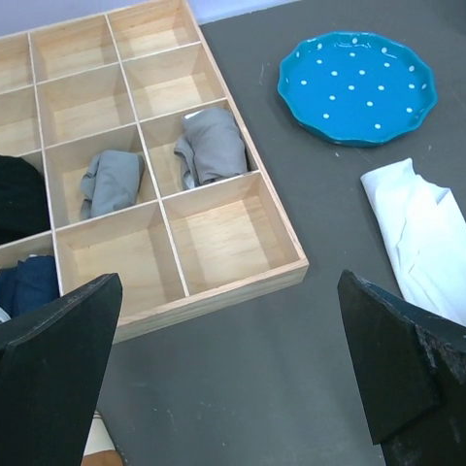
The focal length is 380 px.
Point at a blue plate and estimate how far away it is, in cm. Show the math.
Location: (357, 87)
Edge pixels: (278, 89), (435, 89)
Apparent span = 435 − 278 = 157 px
True span ≈ 19.5 cm
Distance from the camera = focal length × true span ÷ apparent span = 380 × 19.5 ÷ 157 = 47.2 cm
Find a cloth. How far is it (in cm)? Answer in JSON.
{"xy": [441, 274], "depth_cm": 38.4}
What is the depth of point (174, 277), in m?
0.389
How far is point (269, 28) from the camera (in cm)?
57.0
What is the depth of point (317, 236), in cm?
41.0
